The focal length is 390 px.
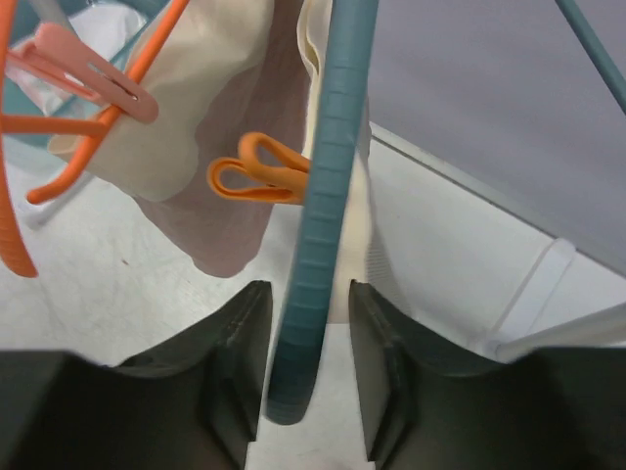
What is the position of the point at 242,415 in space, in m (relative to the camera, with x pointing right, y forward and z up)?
(-0.017, 0.093, -0.044)

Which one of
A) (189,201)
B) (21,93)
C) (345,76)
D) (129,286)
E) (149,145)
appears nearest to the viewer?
(345,76)

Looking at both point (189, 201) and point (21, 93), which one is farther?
point (21, 93)

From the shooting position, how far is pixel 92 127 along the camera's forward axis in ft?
0.53

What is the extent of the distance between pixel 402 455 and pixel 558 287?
0.53 m

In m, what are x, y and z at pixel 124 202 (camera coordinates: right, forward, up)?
(-0.261, 0.536, 0.044)

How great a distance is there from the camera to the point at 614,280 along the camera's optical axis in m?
0.50

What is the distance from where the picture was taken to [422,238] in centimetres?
52.3

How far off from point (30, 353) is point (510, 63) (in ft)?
1.55

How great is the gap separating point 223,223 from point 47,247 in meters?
0.35

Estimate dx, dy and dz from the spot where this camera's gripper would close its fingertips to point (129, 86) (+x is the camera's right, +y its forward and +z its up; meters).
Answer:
(-0.076, 0.016, 0.082)

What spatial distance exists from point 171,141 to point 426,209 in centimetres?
40.9

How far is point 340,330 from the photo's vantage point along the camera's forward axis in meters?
0.48

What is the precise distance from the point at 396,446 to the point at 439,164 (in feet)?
1.80

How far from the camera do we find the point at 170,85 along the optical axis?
0.633 feet

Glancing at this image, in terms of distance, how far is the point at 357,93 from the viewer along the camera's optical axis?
12.1cm

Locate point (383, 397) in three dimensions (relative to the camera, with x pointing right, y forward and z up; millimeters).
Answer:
(14, 75, -32)

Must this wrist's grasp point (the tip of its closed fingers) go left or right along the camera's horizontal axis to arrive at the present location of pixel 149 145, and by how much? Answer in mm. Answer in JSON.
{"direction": "left", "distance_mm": 80}

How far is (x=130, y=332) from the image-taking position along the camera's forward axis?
0.47m

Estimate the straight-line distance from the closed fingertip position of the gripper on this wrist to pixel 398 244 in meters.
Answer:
0.39

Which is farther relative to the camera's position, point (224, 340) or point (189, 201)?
point (189, 201)

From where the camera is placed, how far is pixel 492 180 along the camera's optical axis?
1.811 ft

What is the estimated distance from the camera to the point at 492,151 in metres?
0.51

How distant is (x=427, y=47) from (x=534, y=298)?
33.1 cm

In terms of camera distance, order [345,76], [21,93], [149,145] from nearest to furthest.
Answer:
[345,76] < [149,145] < [21,93]

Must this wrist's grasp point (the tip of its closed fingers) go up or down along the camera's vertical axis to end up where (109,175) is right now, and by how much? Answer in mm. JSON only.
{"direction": "up", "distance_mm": 48}

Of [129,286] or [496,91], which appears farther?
[129,286]
